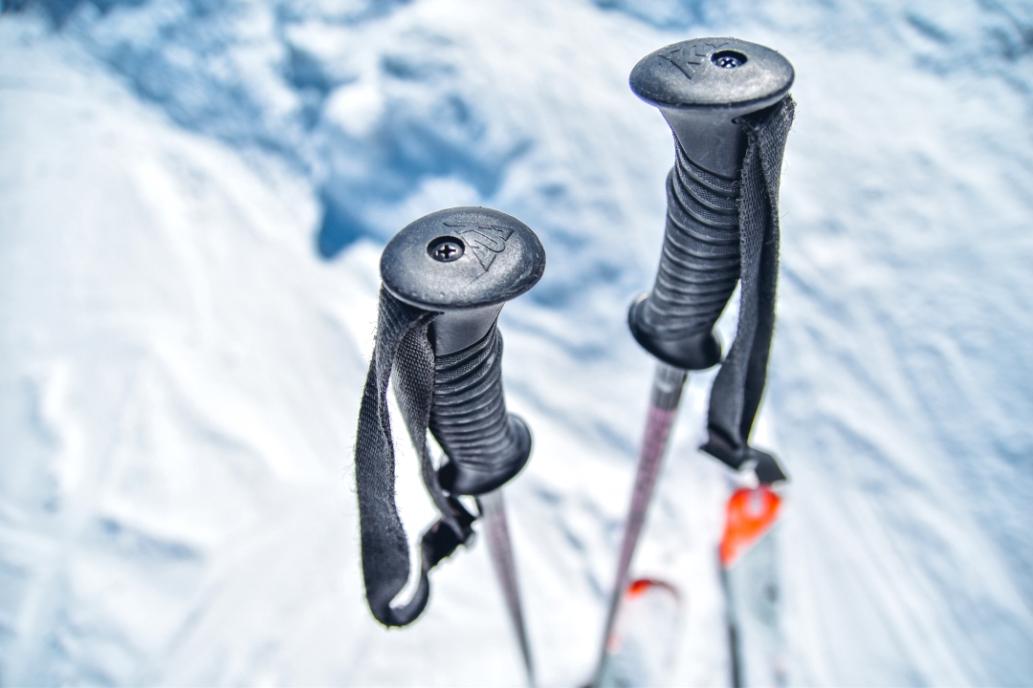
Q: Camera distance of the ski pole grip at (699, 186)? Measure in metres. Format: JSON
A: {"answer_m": 0.274}
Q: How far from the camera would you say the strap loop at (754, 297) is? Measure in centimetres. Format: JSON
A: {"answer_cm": 30.0}
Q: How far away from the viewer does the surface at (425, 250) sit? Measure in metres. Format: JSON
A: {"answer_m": 0.243}
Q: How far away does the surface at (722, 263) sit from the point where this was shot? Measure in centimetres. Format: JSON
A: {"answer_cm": 29.4}
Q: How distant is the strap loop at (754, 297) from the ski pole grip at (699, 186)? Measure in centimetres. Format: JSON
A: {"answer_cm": 5.5}
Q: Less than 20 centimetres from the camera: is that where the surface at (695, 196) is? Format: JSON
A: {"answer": false}
